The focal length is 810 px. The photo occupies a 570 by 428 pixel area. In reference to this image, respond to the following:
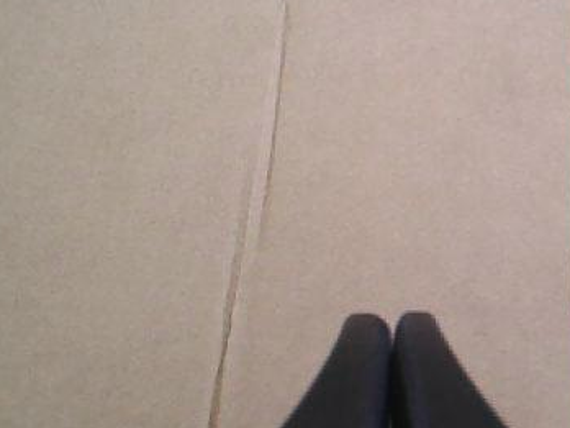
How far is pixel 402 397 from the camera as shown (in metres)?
0.097

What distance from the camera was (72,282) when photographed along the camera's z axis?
0.800 feet

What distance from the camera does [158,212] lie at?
0.810 feet

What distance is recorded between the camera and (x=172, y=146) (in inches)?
9.87

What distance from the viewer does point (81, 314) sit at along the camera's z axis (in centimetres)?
24.0

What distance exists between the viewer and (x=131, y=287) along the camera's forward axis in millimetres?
241

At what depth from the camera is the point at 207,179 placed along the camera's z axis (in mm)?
248

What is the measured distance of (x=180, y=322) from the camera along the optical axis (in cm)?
23.6

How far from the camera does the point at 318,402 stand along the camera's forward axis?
3.67 inches
